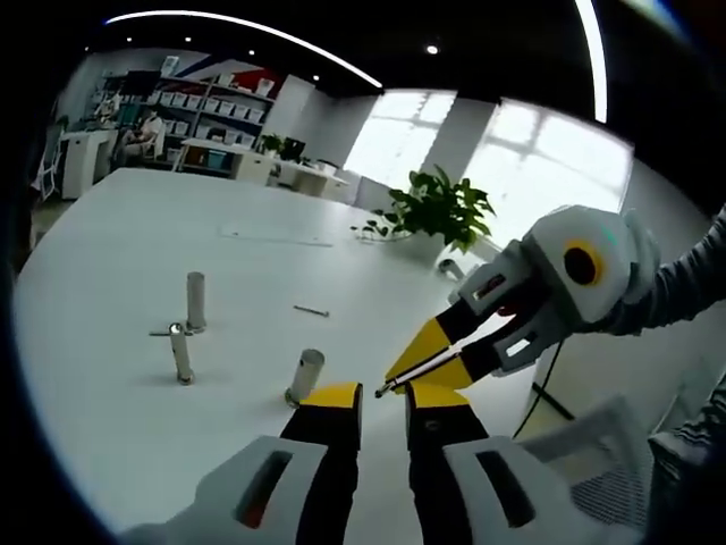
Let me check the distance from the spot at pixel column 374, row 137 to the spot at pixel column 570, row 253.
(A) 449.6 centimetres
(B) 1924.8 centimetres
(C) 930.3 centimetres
A
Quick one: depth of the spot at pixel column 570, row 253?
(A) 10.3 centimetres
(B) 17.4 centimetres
A
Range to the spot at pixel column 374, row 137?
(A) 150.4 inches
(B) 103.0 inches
A
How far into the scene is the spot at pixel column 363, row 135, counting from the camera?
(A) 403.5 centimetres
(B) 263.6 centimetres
A
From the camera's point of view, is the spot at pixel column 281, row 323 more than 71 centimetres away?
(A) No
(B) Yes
A
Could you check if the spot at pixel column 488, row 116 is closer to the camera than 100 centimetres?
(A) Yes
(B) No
B
